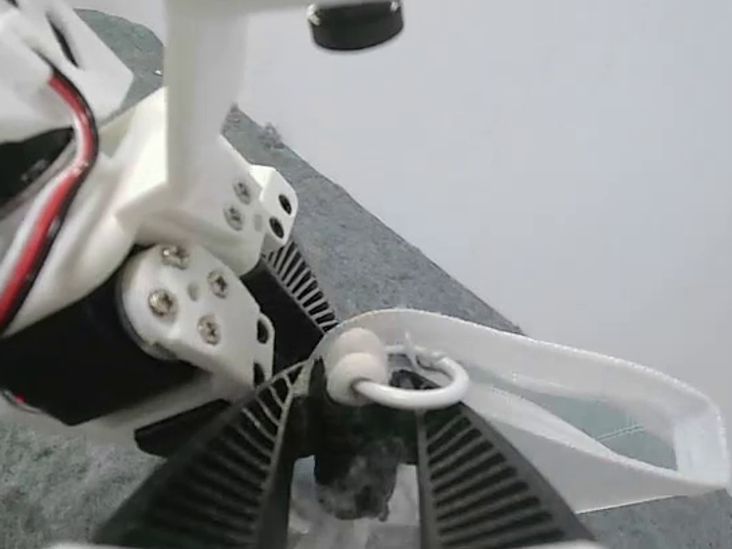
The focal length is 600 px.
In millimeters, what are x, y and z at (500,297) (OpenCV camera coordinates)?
(133, 23, 591)

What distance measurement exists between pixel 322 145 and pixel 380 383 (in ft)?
1.881

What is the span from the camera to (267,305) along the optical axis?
0.575ft

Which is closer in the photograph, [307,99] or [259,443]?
[259,443]

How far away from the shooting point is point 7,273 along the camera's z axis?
4.49 inches

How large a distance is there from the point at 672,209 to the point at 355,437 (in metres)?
0.438

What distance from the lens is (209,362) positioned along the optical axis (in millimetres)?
129

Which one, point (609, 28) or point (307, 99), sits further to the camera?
point (307, 99)

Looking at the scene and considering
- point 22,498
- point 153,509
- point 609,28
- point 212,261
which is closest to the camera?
point 153,509

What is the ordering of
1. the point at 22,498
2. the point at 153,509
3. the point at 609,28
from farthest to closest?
the point at 609,28, the point at 22,498, the point at 153,509

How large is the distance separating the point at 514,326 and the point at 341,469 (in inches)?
18.86

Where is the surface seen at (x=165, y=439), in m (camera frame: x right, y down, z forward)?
(-0.047, 0.039, 0.146)

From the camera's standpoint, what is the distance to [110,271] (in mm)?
120

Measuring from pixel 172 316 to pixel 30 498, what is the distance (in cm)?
21.9

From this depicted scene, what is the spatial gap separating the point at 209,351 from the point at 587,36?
46.8 centimetres

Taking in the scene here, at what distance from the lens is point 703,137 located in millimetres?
447

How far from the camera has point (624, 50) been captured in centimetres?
47.0

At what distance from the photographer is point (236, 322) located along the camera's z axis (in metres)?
0.139

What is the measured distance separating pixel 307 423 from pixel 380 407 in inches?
0.57

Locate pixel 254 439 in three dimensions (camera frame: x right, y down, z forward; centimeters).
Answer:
(-1.9, 2.8, 10.5)

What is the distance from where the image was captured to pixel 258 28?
2.192 feet

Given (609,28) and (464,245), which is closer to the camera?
(609,28)

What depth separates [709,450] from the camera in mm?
180
